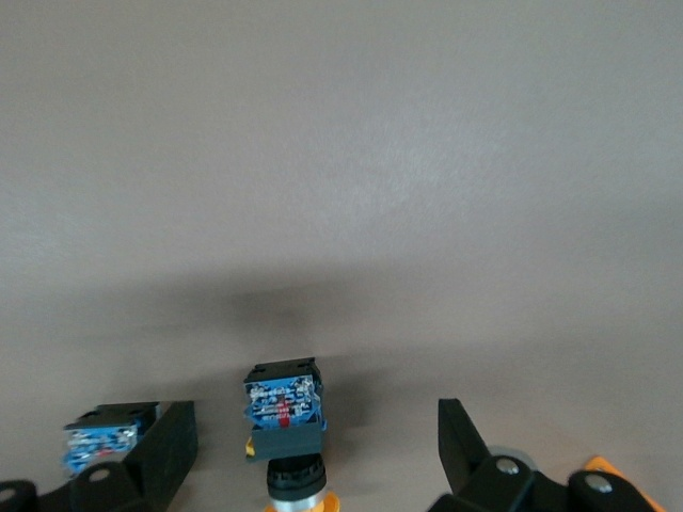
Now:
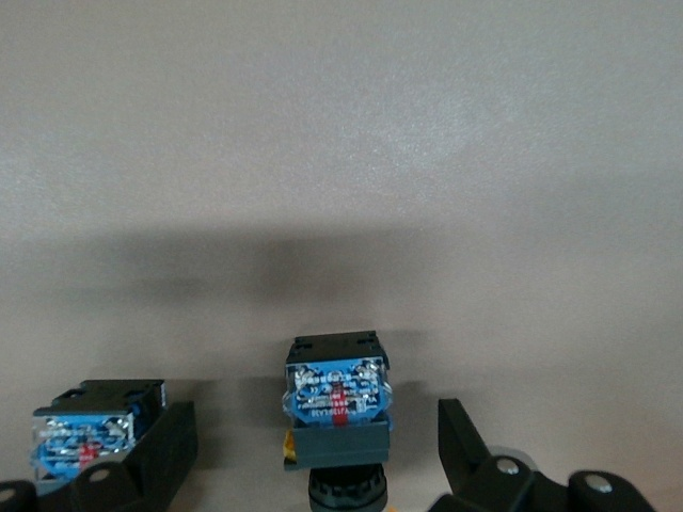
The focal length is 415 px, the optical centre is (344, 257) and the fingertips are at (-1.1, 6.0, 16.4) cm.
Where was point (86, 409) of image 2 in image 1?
[101, 423]
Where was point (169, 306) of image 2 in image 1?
[159, 345]
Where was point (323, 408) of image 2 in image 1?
[271, 414]
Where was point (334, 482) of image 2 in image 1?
[283, 470]
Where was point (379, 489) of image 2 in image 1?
[317, 474]
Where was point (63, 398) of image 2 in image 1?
[83, 417]
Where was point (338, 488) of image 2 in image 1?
[286, 473]
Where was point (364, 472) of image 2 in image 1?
[305, 461]
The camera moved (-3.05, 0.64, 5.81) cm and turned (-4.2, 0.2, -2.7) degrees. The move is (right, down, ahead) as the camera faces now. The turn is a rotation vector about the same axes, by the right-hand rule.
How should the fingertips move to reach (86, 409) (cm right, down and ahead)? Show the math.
In image 1: (101, 423)
Lens distortion: small
With the camera's turn undone = (101, 423) rotated by (4.2, -0.2, 2.7) degrees = (98, 378)
Disparity in y = 378 - 409 = -31 px
Pixels from centre = 378 - 257 = 121 px
Depth = (focal length · move down - pixels from centre · move ahead) / disparity = (415 · 0.64 - 121 · 5.81) / (-31) = (265.6 - 703.01) / (-31) = -437.41 / (-31) = 14.1 cm
Right of the camera = (x - centre x) · depth / focal length = (86 - 344) · 14.1 / 415 = -8.8 cm
Down from the camera = (y - centre y) · depth / focal length = (409 - 257) · 14.1 / 415 = 5.2 cm
From the fingertips = (right, down, depth) - fingertips = (-8.8, 5.2, 14.1) - (-1.1, 6.0, 16.4) = (-7.7, -0.8, -2.3) cm
Is that point where the fingertips would close? no
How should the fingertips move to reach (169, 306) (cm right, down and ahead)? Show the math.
In image 1: (159, 345)
Lens distortion: small, but the shift is too small to rely on once the turn is undone
Depth by eye ≈ 15.8 cm
Right of the camera = (x - centre x) · depth / focal length = (169 - 344) · 15.8 / 415 = -6.7 cm
Down from the camera = (y - centre y) · depth / focal length = (306 - 257) · 15.8 / 415 = 1.9 cm
From the fingertips = (right, down, depth) - fingertips = (-6.7, 1.9, 15.8) - (-1.1, 6.0, 16.4) = (-5.6, -4.1, -0.6) cm
Is that point where the fingertips would close? no
